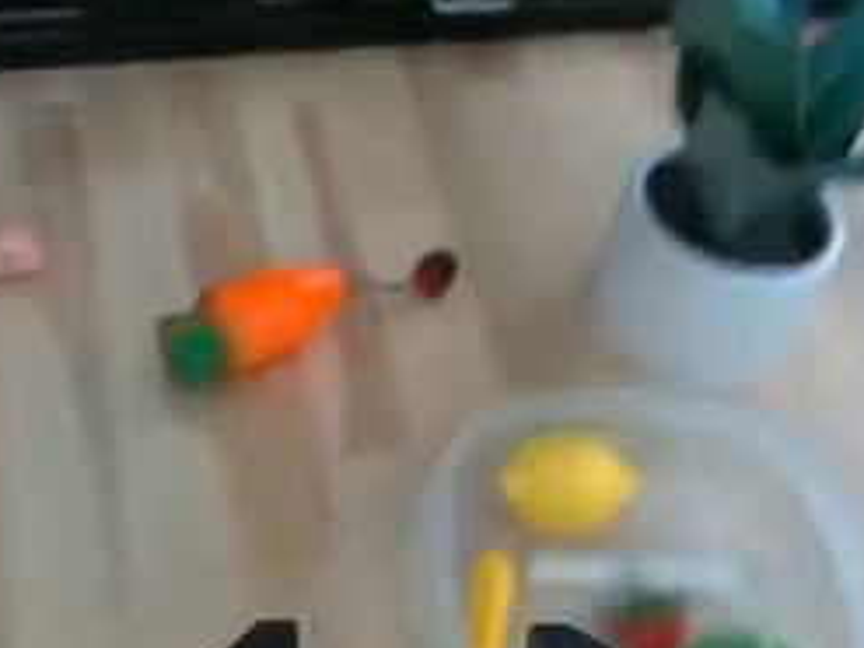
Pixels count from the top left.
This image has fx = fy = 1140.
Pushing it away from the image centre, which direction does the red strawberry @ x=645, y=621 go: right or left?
right
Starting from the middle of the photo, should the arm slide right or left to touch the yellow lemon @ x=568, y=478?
right
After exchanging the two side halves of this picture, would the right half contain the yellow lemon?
no
